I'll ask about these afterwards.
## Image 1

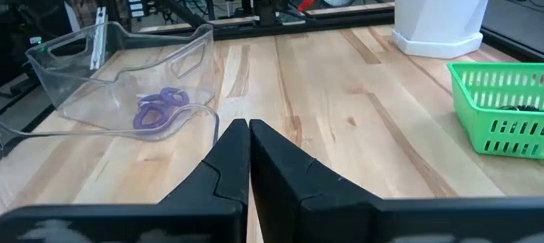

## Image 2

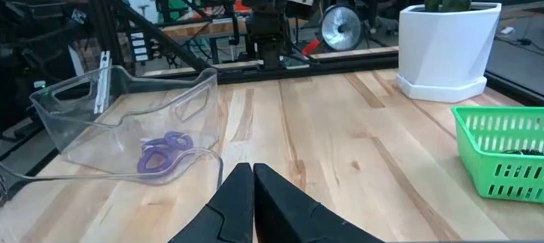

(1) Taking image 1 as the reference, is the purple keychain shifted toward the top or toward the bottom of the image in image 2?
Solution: Toward the bottom.
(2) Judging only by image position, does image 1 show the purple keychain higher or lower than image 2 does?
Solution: Higher.
